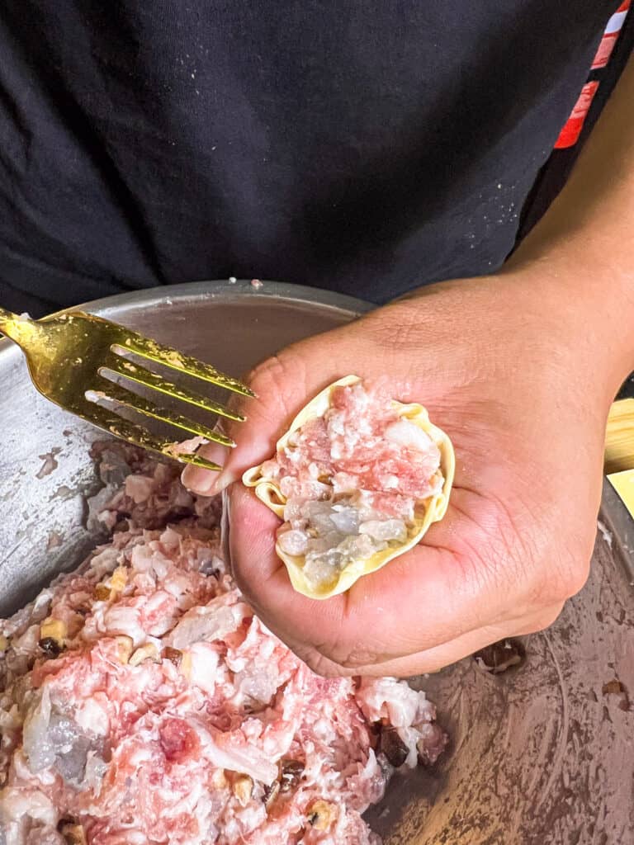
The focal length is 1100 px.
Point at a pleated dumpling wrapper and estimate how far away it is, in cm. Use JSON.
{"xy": [352, 485], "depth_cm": 29.3}
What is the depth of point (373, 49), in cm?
35.5
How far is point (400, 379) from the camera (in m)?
0.30
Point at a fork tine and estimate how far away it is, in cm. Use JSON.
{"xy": [139, 435], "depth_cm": 30.5}
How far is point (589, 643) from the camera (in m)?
0.34
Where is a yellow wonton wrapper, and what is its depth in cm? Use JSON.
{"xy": [380, 558], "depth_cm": 27.9}
